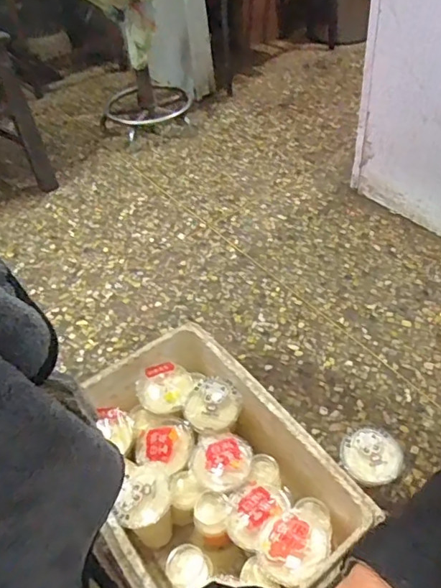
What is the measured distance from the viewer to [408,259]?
122.1 centimetres

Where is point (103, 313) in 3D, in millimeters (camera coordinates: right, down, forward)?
(-275, 45, 1221)

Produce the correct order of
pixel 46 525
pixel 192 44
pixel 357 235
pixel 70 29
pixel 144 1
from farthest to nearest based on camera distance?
pixel 70 29 > pixel 192 44 > pixel 144 1 > pixel 357 235 > pixel 46 525

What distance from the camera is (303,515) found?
2.251 feet

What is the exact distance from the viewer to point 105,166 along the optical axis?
5.479 feet

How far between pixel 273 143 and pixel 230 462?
3.822 feet

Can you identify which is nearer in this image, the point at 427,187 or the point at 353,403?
the point at 353,403

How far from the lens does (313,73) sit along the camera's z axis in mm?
1964

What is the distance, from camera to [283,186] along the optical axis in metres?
1.482

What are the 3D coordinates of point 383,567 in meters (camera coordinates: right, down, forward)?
(0.086, 0.143, 0.271)

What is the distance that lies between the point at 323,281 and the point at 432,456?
0.464m

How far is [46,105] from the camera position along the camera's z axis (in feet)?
6.715

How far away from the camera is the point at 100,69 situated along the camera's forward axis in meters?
2.251

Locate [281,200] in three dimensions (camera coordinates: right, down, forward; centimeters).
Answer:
(17.3, -26.6, 143.8)

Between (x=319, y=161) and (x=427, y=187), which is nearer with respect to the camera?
(x=427, y=187)

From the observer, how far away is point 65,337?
117.9 cm

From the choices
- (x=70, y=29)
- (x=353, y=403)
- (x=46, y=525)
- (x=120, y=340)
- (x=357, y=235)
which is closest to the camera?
(x=46, y=525)

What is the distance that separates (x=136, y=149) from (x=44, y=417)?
1.576 meters

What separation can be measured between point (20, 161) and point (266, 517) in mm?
1470

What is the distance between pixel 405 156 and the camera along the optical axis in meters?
1.225

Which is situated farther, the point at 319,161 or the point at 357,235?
the point at 319,161

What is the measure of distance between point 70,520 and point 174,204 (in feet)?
4.146

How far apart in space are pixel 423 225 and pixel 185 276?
62.1cm
